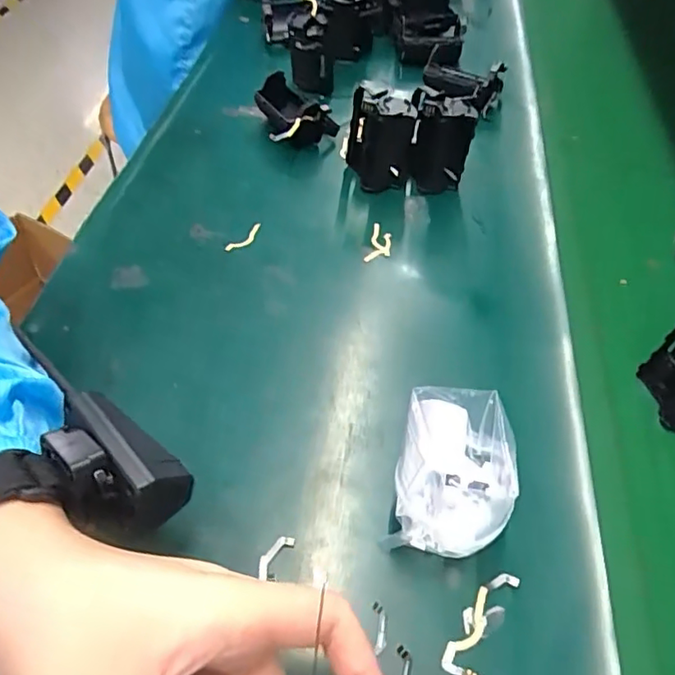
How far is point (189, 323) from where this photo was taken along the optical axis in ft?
1.230

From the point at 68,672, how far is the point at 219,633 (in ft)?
0.148

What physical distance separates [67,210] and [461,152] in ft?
4.993

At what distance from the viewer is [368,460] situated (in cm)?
31.6

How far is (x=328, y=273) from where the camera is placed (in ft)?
1.350

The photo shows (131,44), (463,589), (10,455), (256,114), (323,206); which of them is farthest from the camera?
(131,44)

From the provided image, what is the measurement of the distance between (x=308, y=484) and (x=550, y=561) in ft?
0.412

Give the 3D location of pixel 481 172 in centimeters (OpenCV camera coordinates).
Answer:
(12.9, -14.9, 51.6)

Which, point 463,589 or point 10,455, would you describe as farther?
point 463,589

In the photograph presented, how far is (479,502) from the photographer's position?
11.42 inches

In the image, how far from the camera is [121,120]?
3.403 ft

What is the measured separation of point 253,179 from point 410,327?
0.688 feet

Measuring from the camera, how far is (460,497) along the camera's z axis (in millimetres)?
290

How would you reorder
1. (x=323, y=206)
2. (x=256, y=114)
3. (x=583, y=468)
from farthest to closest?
1. (x=256, y=114)
2. (x=323, y=206)
3. (x=583, y=468)

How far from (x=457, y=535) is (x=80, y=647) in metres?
0.179

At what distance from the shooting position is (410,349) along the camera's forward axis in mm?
377

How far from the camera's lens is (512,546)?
0.288 m

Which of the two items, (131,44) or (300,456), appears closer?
(300,456)

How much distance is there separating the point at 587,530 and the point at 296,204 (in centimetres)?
31.2

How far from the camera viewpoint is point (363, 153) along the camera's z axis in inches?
19.51

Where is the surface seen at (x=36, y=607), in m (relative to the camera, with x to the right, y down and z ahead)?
(-0.097, 0.087, 0.180)

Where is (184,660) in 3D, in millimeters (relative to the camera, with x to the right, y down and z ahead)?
(-48, 101, 177)
